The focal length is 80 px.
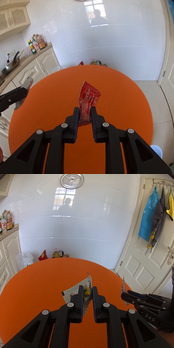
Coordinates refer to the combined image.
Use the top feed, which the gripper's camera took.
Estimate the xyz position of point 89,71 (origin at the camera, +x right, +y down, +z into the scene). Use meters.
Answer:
(0.012, -0.071, 0.378)

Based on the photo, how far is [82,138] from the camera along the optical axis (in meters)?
0.166

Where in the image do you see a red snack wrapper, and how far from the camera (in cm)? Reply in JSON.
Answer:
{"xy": [88, 97], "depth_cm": 12.5}

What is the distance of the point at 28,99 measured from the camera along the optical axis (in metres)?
0.327

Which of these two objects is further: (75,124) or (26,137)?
(26,137)

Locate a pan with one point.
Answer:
[11,65]

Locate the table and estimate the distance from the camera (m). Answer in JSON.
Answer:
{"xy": [119, 104], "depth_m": 0.217}

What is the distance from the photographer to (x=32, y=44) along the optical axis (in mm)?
881

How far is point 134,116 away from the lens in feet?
0.583

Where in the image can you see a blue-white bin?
[156,150]

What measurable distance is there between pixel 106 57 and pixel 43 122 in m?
1.080

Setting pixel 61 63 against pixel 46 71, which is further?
pixel 61 63

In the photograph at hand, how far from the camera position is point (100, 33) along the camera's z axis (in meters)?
0.858

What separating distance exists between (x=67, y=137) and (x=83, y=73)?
0.331 meters

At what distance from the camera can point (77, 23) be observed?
0.806 m

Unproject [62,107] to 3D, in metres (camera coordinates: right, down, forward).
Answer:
(-0.078, 0.065, 0.254)

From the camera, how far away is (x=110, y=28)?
785 millimetres

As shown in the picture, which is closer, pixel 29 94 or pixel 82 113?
pixel 82 113

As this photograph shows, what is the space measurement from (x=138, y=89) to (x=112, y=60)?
0.945m

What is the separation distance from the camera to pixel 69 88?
316 millimetres

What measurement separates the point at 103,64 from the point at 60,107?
1.019 m
